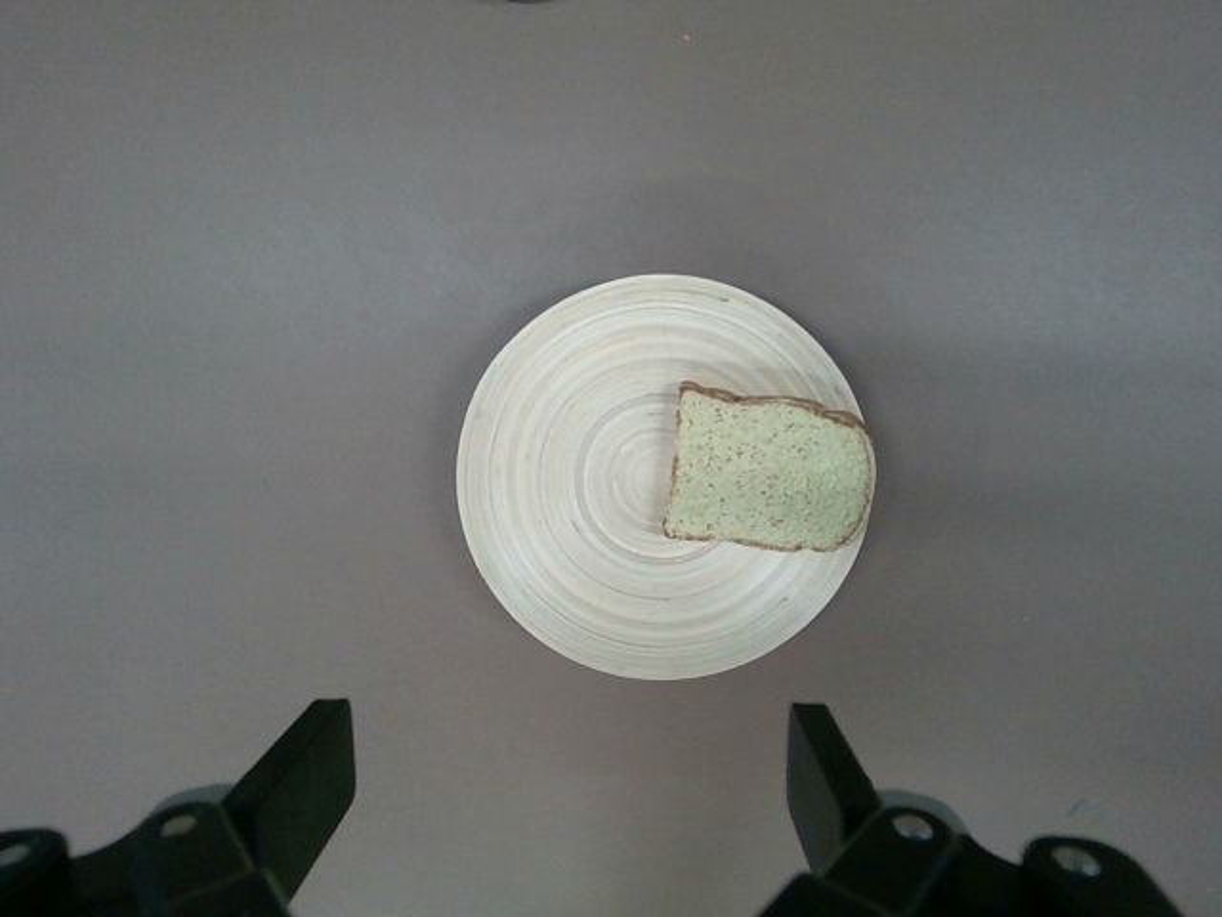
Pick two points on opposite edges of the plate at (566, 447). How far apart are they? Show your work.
Physical size ≈ 30.2 cm
Edge pixels: (658, 276), (658, 679)
Apparent size = 679 - 276 = 403 px
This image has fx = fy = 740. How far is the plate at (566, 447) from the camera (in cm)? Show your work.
Distance from the camera = focal length · physical size / apparent size = 740 · 30.2 / 403 = 55.5 cm
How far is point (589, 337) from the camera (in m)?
0.54
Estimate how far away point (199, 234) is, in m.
0.56
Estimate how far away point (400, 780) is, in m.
0.64
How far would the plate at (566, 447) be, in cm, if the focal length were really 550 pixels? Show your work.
Distance from the camera = focal length · physical size / apparent size = 550 · 30.2 / 403 = 41.2 cm
